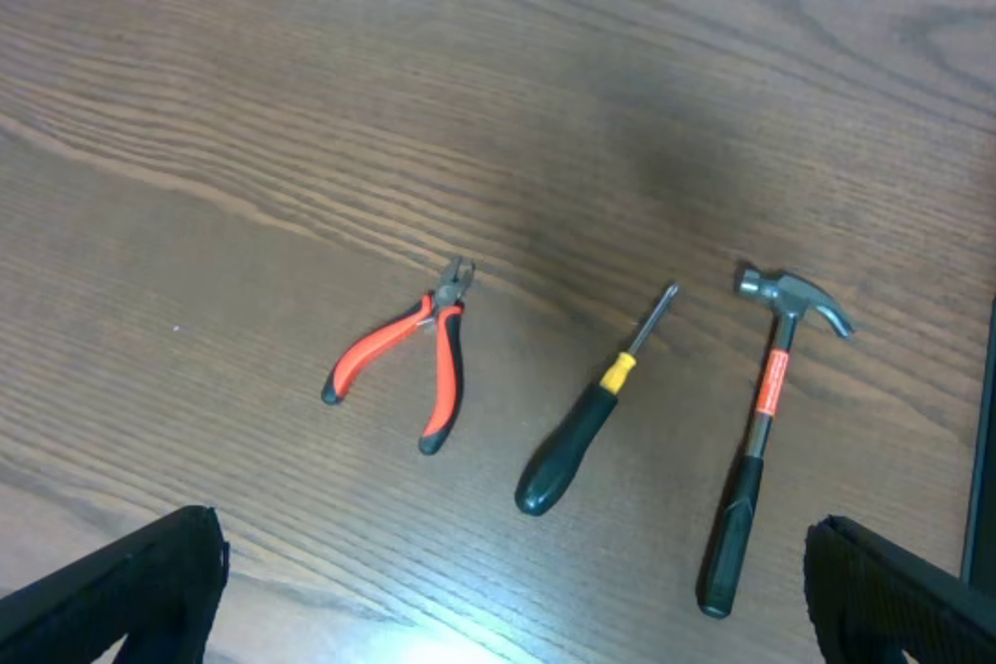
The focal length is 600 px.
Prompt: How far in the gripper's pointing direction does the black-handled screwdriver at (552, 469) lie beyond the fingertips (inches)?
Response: 7.0 inches.

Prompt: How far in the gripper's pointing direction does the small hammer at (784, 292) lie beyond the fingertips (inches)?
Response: 9.4 inches.

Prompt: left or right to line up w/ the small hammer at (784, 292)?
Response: I'm going with right.

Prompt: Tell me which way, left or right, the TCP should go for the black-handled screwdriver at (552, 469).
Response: Pretty sure it's right.

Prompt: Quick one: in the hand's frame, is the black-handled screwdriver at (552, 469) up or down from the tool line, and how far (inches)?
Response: Shift 5.1 inches down.

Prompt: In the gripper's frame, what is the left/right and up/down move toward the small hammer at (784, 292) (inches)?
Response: You'd move 5.9 inches right and 2.1 inches down.

